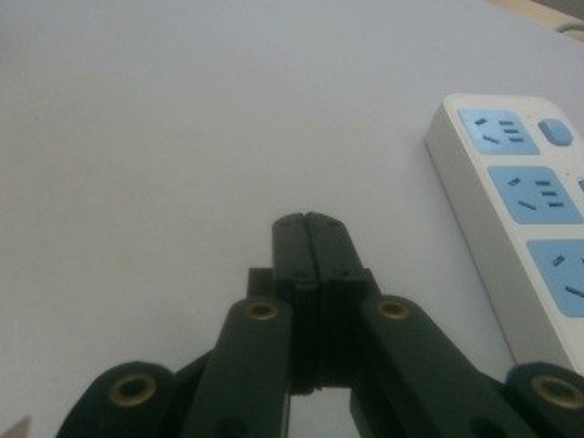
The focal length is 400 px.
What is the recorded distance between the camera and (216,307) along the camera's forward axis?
0.539 feet

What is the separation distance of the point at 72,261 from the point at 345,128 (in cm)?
16.3

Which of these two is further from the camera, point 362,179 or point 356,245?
point 362,179

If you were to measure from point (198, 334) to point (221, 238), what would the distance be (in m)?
0.047

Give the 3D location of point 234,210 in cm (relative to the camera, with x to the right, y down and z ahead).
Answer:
(-2.8, -0.4, 19.3)

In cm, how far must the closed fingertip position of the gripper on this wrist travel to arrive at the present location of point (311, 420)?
7.5

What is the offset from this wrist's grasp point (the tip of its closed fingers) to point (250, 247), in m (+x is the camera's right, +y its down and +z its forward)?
(-0.021, 0.007, 0.070)

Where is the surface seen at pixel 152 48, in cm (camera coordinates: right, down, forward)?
(-9.4, -11.5, 26.2)

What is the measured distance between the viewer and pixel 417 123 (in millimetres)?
249

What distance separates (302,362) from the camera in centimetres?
8.0

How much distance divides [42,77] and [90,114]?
0.047 metres

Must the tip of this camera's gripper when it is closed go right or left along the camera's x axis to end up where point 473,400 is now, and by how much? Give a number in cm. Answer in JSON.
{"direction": "right", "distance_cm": 2.1}

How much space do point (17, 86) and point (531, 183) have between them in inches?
11.13

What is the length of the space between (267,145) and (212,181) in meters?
0.040

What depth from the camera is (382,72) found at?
27.7 cm

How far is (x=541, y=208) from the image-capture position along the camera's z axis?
0.180 meters

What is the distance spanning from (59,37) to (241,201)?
18.4 centimetres

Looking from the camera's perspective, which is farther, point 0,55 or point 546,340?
point 0,55

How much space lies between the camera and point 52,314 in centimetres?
15.2

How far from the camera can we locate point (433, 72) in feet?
0.935

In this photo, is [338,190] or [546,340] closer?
[546,340]

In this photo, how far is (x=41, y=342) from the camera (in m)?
0.146

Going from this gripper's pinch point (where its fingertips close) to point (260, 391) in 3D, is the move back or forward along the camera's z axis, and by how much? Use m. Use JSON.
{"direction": "back", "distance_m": 0.059}

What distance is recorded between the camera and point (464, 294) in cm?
18.4

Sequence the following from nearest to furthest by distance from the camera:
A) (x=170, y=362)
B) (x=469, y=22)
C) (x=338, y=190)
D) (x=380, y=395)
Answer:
(x=380, y=395)
(x=170, y=362)
(x=338, y=190)
(x=469, y=22)

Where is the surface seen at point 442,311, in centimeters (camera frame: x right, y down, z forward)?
(6.6, 4.1, 17.8)

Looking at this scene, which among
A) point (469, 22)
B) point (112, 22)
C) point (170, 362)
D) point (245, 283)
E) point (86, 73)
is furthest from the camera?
point (469, 22)
